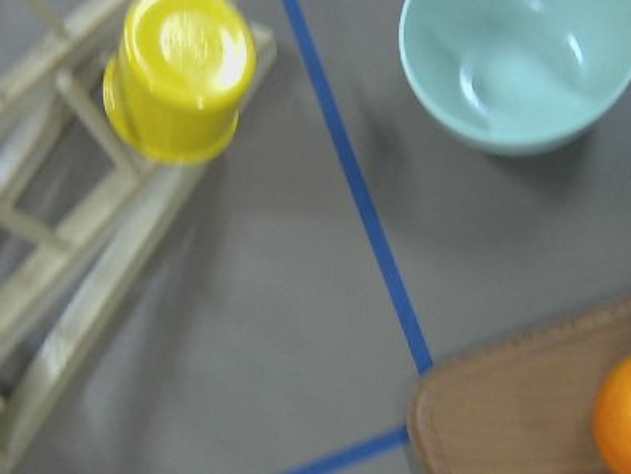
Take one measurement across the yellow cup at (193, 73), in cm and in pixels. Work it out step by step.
Physical span ≈ 6.7 cm
Edges: (117, 47), (246, 92)
Span in the image = √((246 - 117)² + (92 - 47)²) = 137 px
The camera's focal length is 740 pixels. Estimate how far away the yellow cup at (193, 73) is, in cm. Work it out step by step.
Depth = focal length · physical span / span in the image = 740 · 6.7 / 137 = 36.2 cm
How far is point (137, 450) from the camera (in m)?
0.436
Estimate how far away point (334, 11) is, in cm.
49.6
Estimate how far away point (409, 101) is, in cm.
47.3
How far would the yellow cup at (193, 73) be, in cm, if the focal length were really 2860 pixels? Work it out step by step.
Depth = focal length · physical span / span in the image = 2860 · 6.7 / 137 = 139.9 cm
